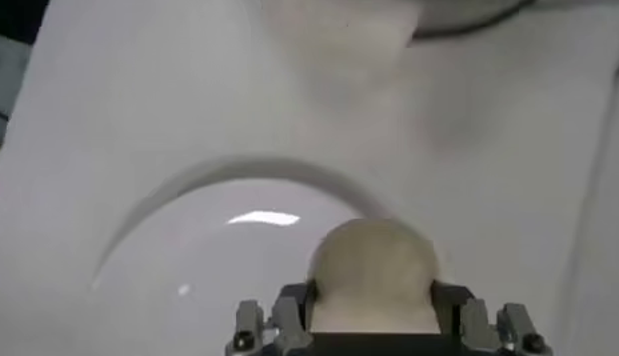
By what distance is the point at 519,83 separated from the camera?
0.473m

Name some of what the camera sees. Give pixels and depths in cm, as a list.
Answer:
- plate (174,302): 43.1 cm

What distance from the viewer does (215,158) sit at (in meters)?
0.443

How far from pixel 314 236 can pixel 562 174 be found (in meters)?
0.294

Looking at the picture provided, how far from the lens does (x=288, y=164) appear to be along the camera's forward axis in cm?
44.8

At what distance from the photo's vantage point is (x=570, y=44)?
480 mm

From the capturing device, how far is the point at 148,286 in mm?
427

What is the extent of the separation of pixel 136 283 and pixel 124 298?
1.7cm

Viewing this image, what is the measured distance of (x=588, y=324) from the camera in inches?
18.50

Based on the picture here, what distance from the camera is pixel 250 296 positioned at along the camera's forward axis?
438mm

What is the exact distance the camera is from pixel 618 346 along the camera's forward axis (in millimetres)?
472

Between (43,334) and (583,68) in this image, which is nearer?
(43,334)

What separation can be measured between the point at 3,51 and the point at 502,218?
95.6 centimetres

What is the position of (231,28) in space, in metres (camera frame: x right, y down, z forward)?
(-0.076, -0.149, 0.448)

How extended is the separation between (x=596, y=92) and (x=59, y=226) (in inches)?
23.16

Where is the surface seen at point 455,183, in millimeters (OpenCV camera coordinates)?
(160, 6, 463)
